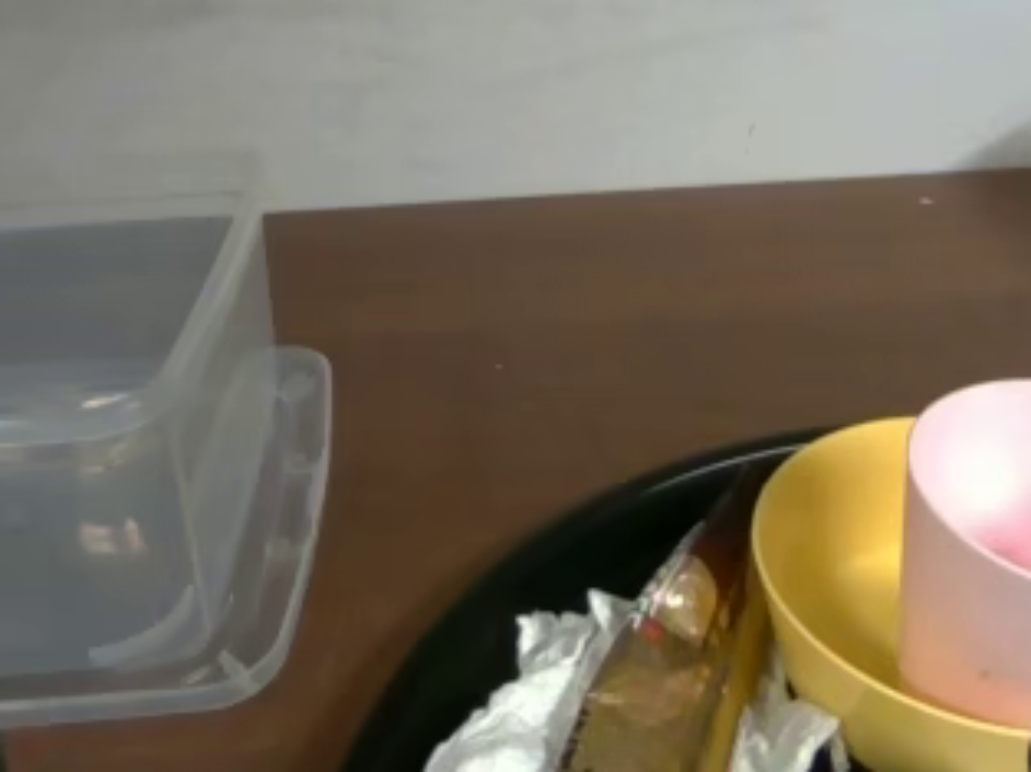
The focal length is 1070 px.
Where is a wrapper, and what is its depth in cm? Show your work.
Position in the image: (589, 734)
Opposite edges: (591, 681), (739, 723)
Apparent size = sqrt((739 - 591)^2 + (723 - 681)^2) = 154 px
Actual size ≈ 3.9 cm
Depth = focal length * actual size / apparent size = 1070 * 3.9 / 154 = 27.1 cm
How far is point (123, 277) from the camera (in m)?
0.437
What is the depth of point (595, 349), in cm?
47.6
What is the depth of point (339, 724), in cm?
30.7
